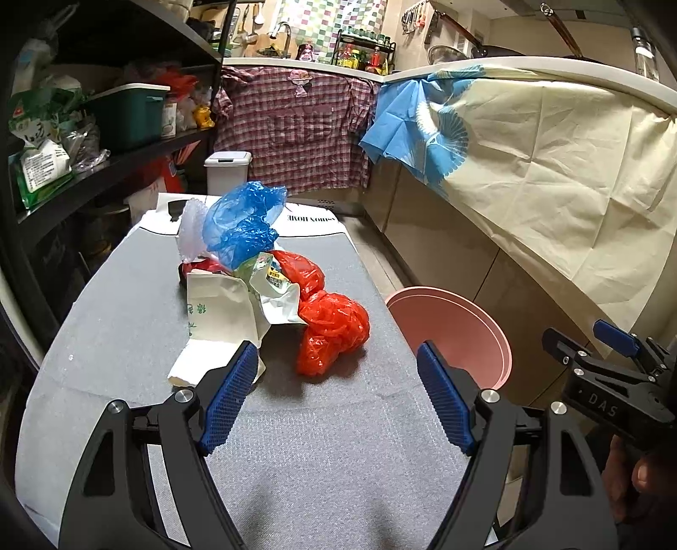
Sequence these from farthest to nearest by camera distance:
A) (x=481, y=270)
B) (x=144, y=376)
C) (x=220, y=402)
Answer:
1. (x=481, y=270)
2. (x=144, y=376)
3. (x=220, y=402)

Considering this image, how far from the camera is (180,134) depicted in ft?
2.248

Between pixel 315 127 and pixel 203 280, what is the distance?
1.136 metres

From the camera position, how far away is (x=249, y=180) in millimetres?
1194

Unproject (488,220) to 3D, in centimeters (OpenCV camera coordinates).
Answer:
(30.9, -11.4, 46.7)

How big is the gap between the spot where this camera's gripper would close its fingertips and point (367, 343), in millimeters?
171

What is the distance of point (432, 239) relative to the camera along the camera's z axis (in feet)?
2.547

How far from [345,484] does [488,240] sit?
22.50 inches

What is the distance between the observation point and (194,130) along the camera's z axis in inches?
34.11

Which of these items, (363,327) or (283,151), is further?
(283,151)

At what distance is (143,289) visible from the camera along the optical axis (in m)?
0.290

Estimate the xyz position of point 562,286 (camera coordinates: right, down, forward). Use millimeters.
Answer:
(348, 17, 294)

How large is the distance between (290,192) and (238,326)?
1.141m

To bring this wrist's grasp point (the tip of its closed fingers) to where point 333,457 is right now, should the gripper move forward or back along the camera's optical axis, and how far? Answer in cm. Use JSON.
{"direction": "forward", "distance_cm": 4.8}

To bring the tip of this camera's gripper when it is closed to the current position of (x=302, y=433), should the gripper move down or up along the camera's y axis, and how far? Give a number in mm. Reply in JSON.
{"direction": "down", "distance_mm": 102}

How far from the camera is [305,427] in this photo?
0.656 feet

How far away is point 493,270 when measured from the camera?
523mm

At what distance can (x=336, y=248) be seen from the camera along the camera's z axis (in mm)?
465

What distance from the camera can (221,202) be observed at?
266 mm

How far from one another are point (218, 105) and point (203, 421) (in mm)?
1270

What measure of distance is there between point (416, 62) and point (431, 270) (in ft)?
4.123

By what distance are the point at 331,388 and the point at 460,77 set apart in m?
0.787

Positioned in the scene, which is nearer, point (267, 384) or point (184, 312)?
point (267, 384)

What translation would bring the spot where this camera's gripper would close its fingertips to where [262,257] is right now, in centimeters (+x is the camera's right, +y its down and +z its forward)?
(-6.6, -5.1, 8.8)

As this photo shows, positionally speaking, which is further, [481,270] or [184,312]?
[481,270]

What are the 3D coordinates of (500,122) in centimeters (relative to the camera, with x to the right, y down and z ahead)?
(34.6, -32.6, 40.7)

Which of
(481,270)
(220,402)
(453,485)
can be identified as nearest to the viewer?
(220,402)
